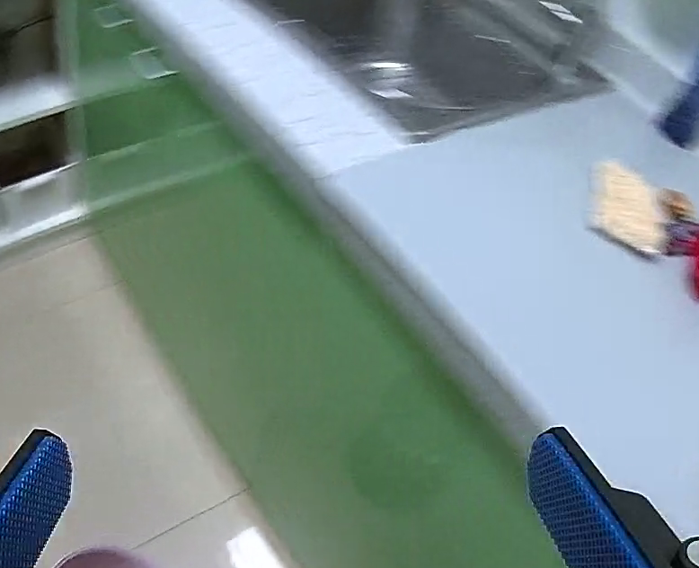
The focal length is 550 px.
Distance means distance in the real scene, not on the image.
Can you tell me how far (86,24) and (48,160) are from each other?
1.960 ft

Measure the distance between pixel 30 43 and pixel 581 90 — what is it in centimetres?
115.4

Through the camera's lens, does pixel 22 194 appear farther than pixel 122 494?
Yes

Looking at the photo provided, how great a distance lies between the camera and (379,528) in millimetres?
568

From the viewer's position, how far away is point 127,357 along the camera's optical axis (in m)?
1.144

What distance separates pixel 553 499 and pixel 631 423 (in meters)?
0.261

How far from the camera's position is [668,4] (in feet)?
1.896

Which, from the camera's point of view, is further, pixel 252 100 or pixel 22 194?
pixel 22 194

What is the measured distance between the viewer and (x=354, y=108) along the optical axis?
0.454 meters

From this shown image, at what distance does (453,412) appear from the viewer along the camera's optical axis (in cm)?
37.1

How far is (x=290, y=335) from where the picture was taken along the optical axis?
0.550 m

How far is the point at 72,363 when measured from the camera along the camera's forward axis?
109.8 centimetres

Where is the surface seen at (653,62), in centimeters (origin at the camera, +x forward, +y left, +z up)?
(62.5, -41.8, 29.5)

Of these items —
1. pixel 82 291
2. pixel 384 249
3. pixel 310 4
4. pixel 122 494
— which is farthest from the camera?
pixel 82 291

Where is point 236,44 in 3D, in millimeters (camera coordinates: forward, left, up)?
(484, 104, 228)

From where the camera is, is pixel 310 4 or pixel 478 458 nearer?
pixel 478 458

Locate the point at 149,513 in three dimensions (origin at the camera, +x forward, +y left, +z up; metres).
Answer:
(0.949, 0.377, -0.444)

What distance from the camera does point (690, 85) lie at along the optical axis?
0.552 m

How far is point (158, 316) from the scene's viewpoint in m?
1.037

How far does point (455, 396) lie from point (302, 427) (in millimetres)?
310

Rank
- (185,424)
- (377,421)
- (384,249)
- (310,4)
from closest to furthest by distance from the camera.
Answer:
(384,249), (377,421), (310,4), (185,424)

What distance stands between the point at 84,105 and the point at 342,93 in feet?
2.307

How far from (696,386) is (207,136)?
0.489 m
